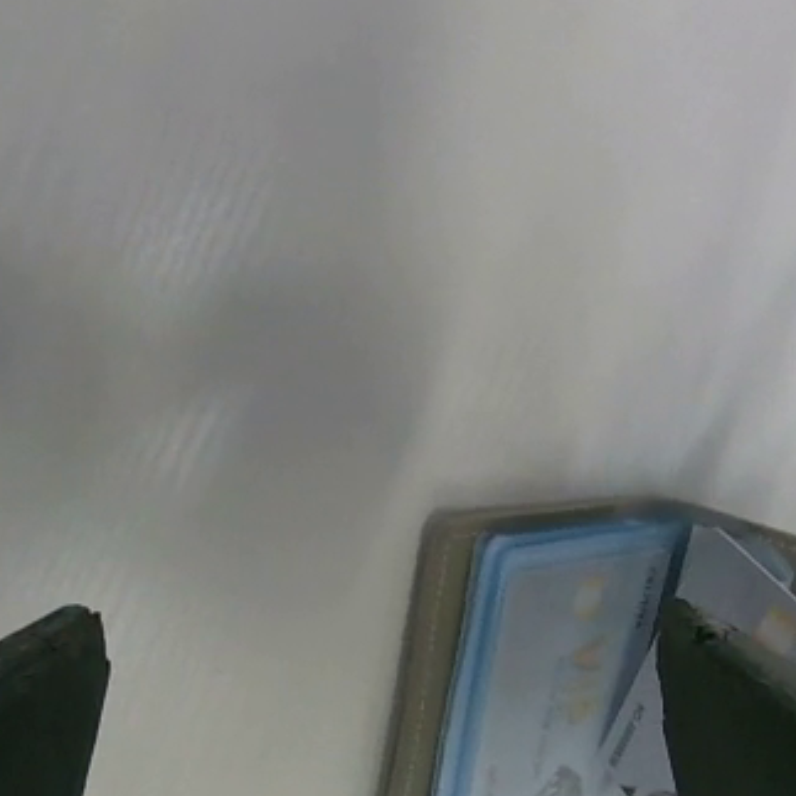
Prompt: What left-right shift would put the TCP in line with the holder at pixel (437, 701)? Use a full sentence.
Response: Laterally, the holder at pixel (437, 701) lies away from the gripper tips by 15mm to the right.

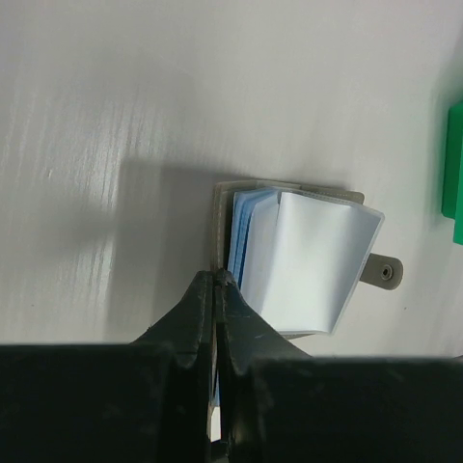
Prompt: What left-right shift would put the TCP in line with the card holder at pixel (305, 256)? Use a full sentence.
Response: Laterally, the card holder at pixel (305, 256) lies away from the gripper tips by 48mm to the right.

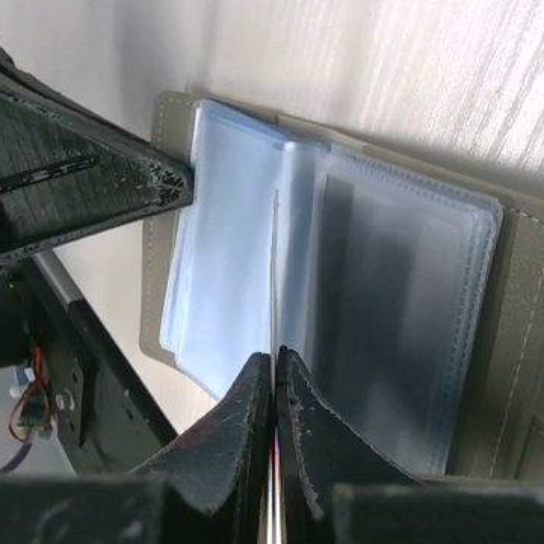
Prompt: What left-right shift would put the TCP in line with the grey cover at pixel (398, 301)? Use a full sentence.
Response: Laterally, the grey cover at pixel (398, 301) lies away from the gripper tips by 29mm to the right.

